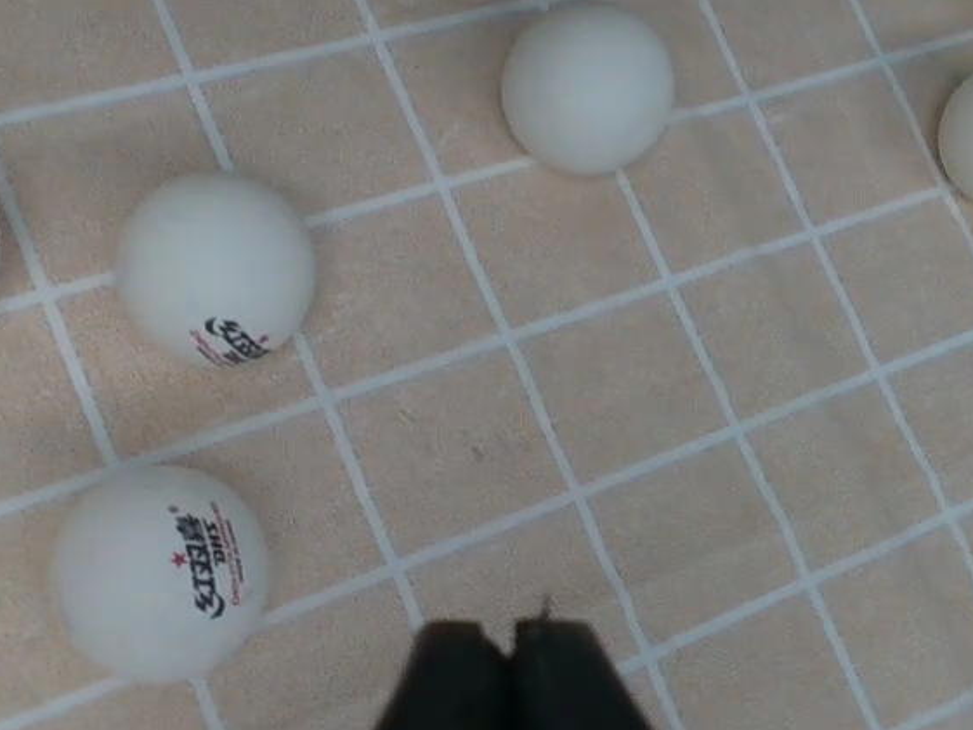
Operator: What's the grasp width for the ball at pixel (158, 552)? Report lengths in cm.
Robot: Close to 4 cm.
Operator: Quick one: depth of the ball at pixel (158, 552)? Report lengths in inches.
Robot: Roughly 11 in from the viewpoint.
